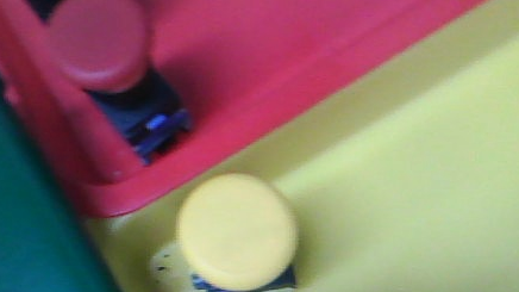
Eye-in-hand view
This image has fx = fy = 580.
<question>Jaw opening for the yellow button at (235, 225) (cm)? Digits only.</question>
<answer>3.6</answer>
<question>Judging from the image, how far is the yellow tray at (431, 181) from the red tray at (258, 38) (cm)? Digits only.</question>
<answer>10.5</answer>
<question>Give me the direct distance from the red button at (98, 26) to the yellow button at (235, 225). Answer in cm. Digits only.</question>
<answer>8.6</answer>
